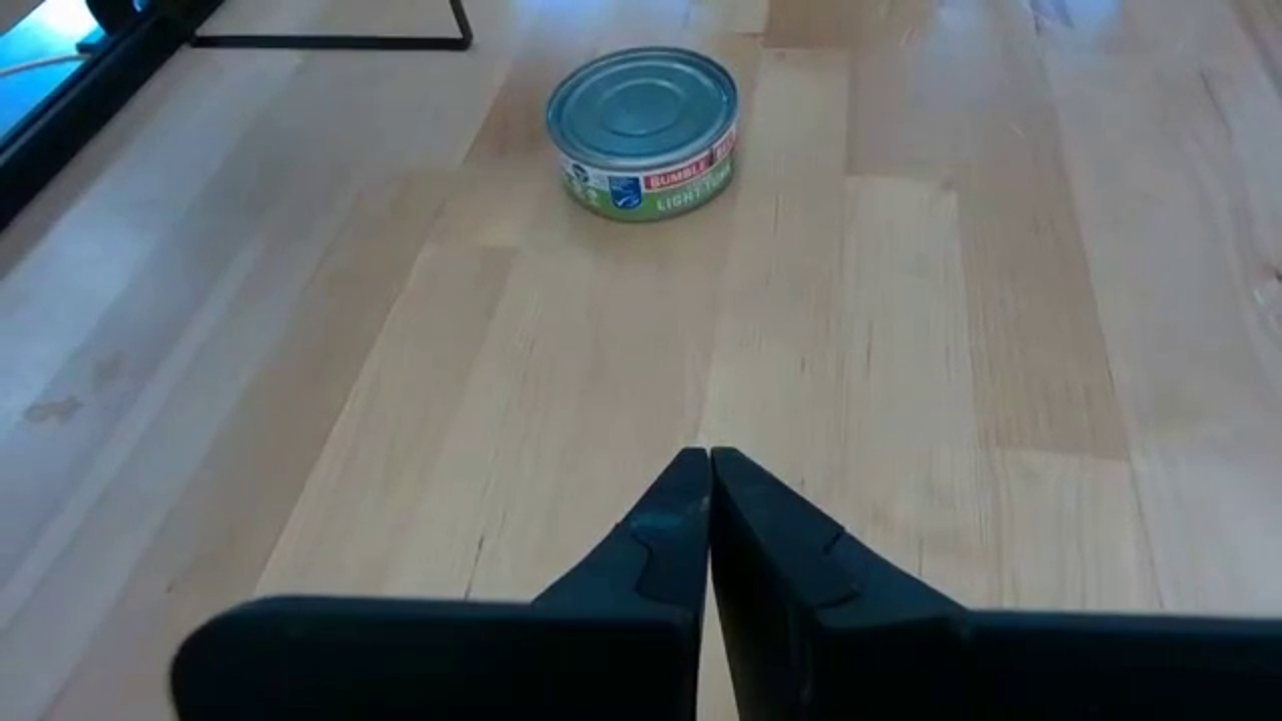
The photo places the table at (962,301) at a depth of 239 millimeters.
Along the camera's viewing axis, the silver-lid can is 270 millimeters out.
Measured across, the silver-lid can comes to 80 millimeters.
